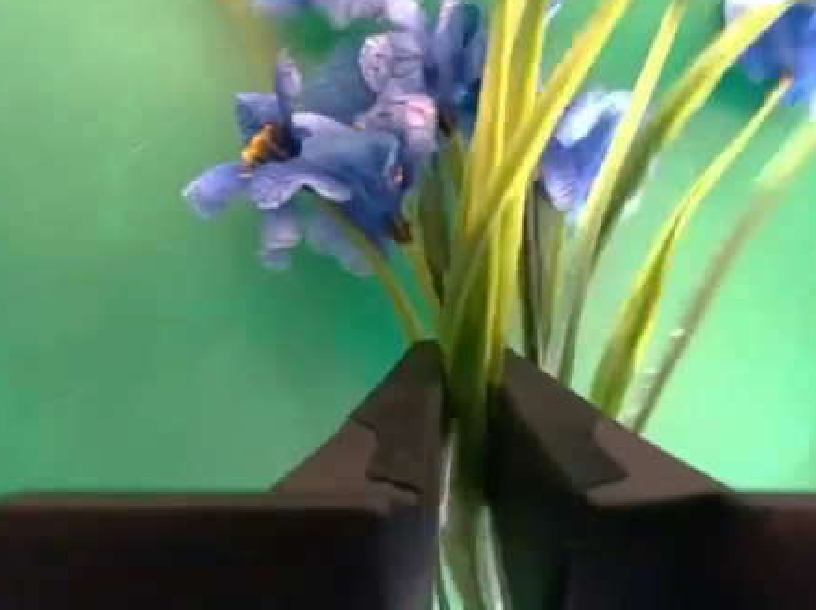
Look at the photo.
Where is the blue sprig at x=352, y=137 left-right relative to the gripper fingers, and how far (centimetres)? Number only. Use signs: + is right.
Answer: -1.8
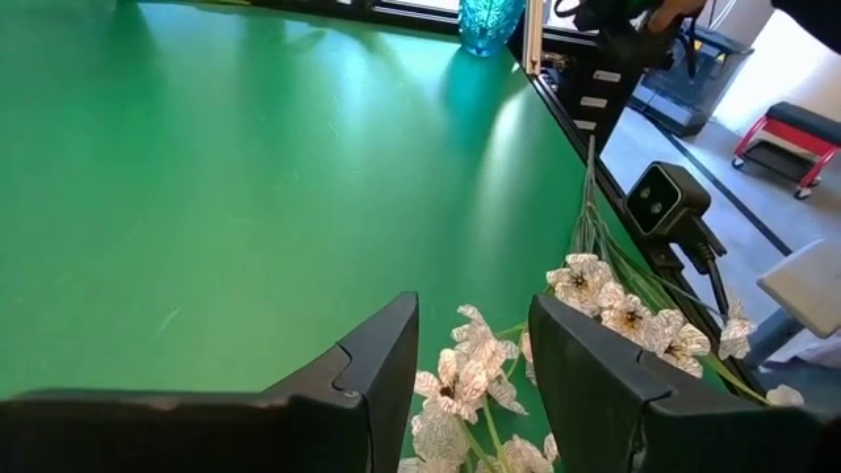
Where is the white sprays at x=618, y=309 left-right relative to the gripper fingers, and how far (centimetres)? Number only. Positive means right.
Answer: 7.9
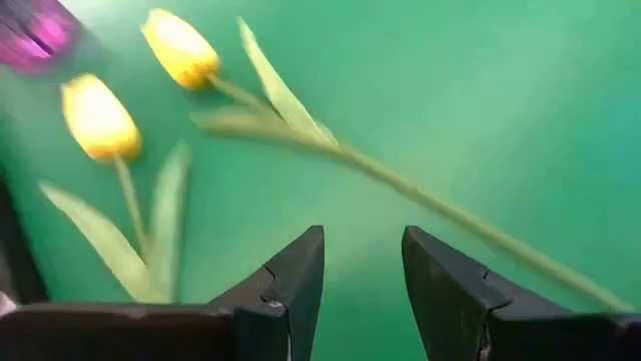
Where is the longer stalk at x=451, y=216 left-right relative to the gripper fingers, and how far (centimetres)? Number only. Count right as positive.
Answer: 6.4
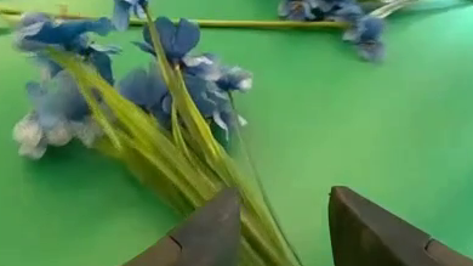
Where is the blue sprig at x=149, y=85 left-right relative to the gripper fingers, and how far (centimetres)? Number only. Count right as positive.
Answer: -5.2
